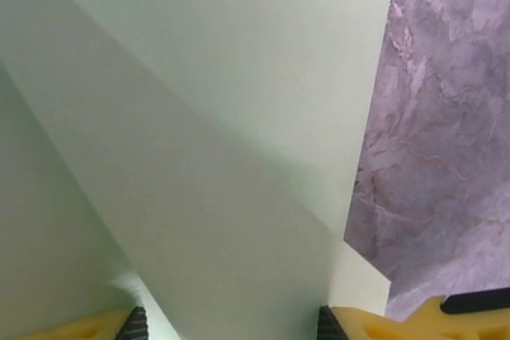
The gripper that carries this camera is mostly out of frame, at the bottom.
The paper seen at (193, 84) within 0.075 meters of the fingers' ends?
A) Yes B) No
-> A
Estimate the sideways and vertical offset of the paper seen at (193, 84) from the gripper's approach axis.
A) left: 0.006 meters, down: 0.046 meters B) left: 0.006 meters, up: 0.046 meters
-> B
